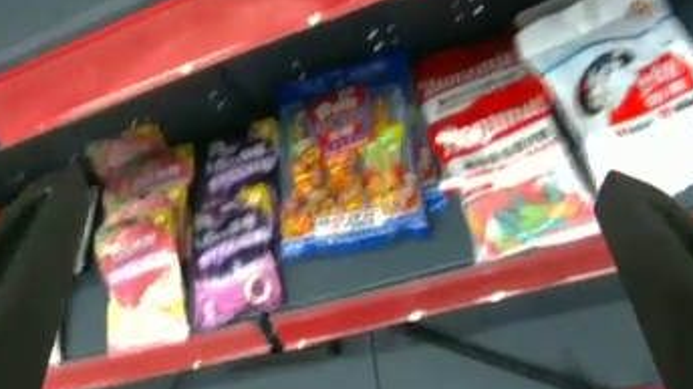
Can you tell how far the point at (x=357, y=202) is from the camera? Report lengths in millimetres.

~707 mm

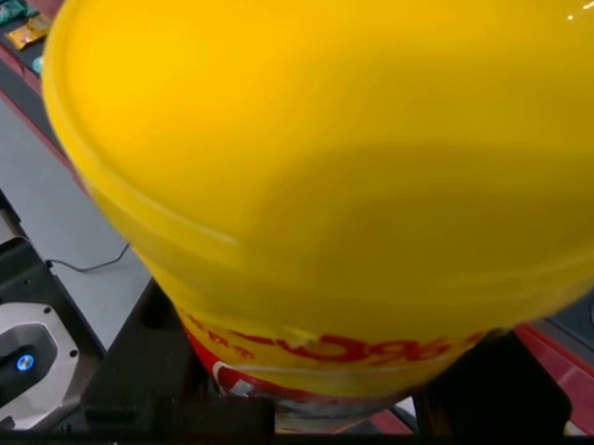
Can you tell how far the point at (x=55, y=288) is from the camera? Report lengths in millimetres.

~434 mm

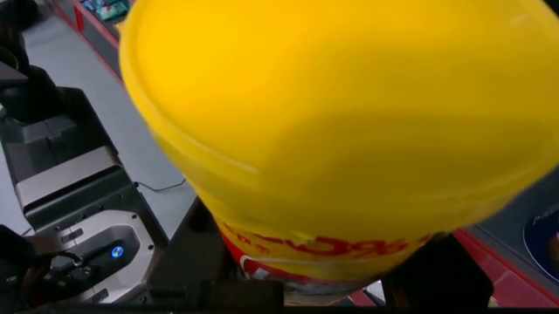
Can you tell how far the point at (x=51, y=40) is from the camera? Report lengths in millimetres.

~2013 mm

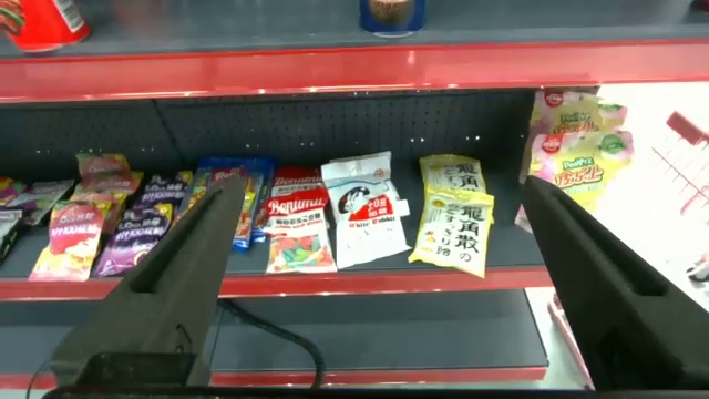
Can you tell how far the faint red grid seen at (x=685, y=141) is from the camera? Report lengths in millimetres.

~631 mm

